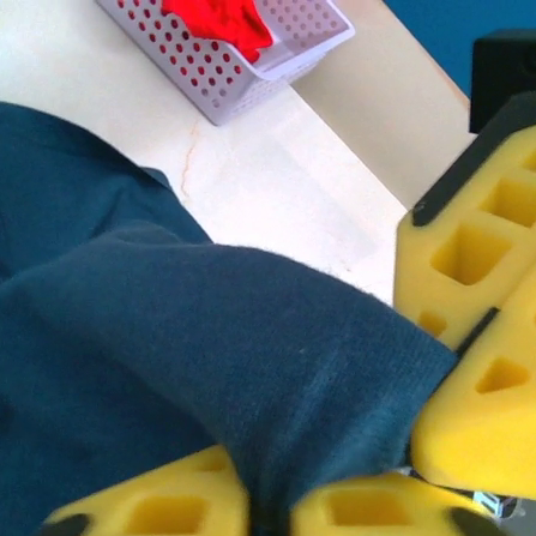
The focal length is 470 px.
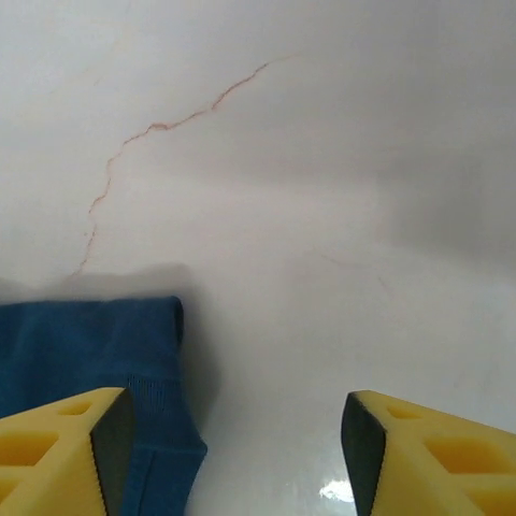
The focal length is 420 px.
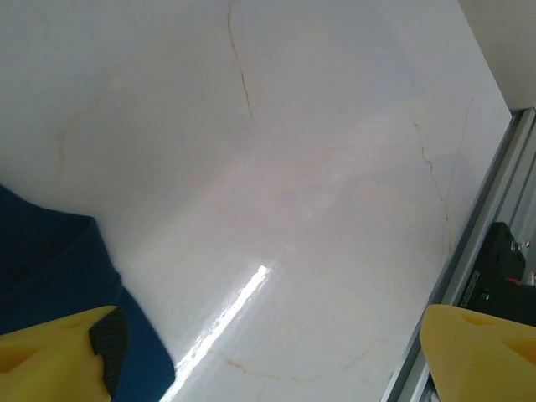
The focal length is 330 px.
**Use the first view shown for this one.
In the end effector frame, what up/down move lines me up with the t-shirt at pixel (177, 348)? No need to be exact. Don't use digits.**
up by one inch

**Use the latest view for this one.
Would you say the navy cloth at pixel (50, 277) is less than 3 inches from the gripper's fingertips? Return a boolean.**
false

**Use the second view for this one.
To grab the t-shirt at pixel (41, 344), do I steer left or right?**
left

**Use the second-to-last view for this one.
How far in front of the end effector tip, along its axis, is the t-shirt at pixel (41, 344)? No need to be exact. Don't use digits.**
three inches

